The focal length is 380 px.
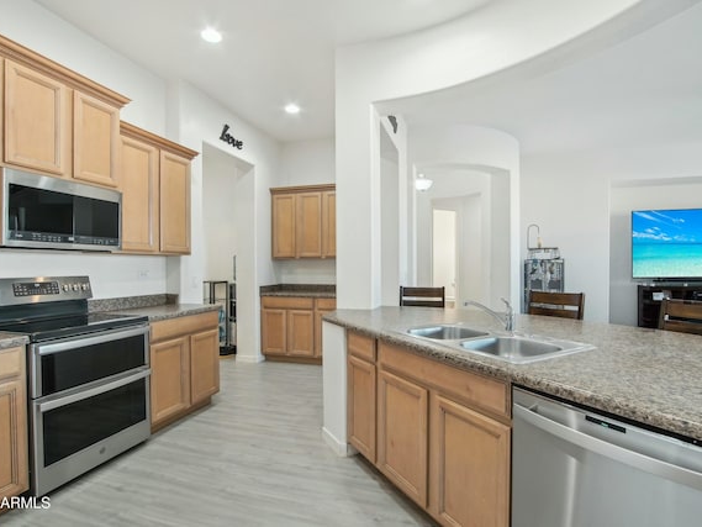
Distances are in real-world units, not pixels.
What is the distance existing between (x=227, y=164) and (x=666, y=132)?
621cm

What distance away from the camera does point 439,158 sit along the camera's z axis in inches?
185

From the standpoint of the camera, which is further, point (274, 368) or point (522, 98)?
point (274, 368)

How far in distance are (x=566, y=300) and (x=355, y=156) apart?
6.00ft

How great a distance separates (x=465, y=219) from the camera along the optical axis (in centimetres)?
775

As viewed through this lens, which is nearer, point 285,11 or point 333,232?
point 285,11

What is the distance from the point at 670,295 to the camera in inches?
209

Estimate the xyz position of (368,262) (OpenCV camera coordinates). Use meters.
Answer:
(0.13, -0.01, 2.91)

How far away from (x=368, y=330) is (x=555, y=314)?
57.6 inches

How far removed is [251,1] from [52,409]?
9.07ft

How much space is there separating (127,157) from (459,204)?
6.24 metres

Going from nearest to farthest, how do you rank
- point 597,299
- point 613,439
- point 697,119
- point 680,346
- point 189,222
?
point 613,439 < point 680,346 < point 189,222 < point 697,119 < point 597,299

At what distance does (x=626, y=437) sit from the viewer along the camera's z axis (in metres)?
1.02

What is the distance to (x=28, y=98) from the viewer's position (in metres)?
2.25

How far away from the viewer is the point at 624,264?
233 inches

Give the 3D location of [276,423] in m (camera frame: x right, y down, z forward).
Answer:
(-0.59, 1.29, 3.08)

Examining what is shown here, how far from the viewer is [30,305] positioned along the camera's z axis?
2.47m

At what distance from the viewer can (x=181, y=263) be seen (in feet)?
12.2

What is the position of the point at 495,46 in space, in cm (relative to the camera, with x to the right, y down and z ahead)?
(92, -139, 243)

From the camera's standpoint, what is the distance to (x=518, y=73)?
8.05 ft

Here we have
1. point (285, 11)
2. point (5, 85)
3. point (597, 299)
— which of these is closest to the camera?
point (5, 85)

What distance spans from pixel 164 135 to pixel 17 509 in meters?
3.06

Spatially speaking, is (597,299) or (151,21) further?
(597,299)
